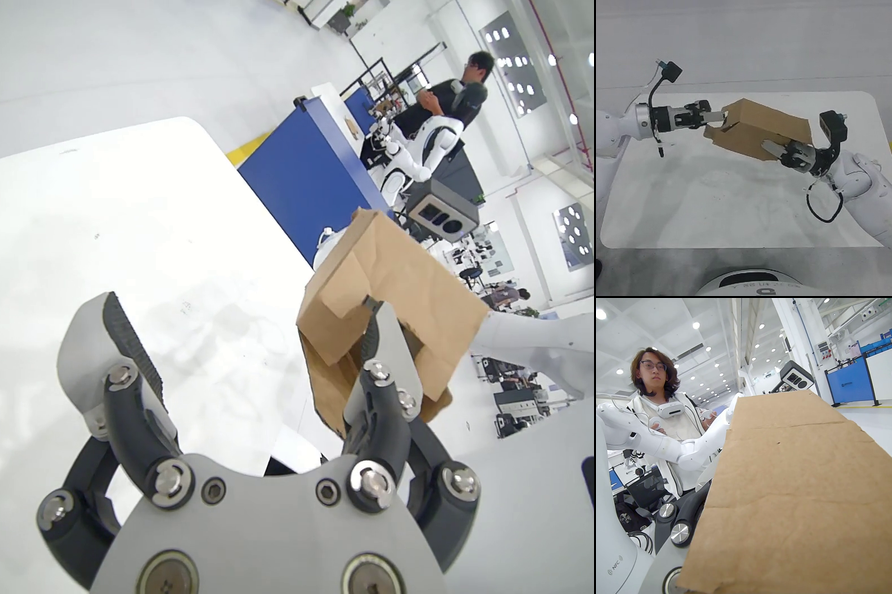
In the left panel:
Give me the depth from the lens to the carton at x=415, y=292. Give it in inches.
6.5 inches.
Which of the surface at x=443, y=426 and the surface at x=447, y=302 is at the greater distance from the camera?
The surface at x=443, y=426.
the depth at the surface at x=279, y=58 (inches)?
136.6 inches.
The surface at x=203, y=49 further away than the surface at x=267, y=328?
Yes.
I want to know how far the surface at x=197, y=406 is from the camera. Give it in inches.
15.3 inches.
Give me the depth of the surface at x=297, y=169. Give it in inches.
41.2 inches.
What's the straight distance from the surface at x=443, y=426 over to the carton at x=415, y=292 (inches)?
150.5 inches.
